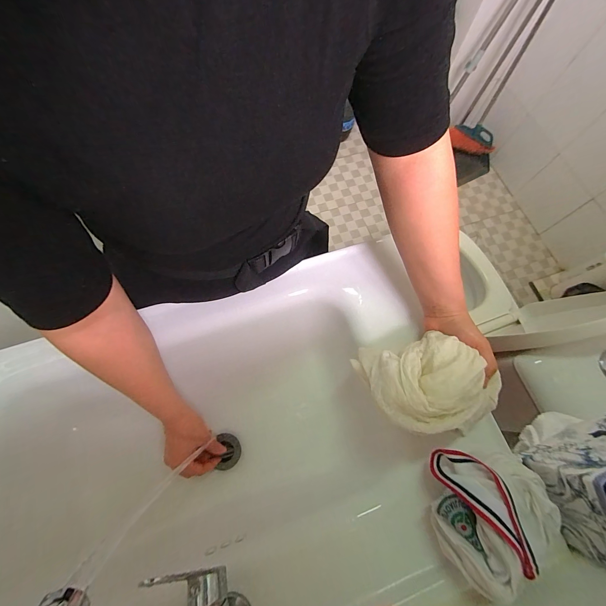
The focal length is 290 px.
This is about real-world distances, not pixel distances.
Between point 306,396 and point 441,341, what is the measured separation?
0.248 metres

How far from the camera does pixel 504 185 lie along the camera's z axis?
60.31 inches

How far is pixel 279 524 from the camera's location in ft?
1.421

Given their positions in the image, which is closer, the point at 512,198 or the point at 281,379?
the point at 281,379

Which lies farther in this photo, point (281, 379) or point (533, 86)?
point (533, 86)

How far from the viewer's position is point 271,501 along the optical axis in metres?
0.454

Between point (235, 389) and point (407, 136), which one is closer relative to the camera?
point (407, 136)

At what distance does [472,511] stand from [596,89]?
1.609m

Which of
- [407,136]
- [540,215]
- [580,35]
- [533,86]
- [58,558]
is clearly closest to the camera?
[407,136]

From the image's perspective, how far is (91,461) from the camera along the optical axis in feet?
1.518

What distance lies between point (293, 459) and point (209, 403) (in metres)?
0.184

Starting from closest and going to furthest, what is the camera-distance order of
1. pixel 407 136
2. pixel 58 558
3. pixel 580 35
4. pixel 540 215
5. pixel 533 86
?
pixel 407 136 < pixel 58 558 < pixel 580 35 < pixel 533 86 < pixel 540 215

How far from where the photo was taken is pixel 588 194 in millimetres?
1251

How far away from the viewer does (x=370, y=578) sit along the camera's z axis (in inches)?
14.45

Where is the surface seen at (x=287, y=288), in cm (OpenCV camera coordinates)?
(-2.8, -2.6, 52.0)

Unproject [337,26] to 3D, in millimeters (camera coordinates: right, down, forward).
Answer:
(23, -181, 190)

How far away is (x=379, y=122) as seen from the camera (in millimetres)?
321

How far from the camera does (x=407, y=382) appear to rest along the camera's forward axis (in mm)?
339

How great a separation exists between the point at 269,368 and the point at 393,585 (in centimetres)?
33.9

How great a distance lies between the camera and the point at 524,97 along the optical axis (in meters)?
1.323

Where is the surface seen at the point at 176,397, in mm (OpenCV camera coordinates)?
(-192, 143, 440)

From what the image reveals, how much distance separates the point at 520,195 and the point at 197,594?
1.902 meters

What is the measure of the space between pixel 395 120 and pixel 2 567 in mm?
712
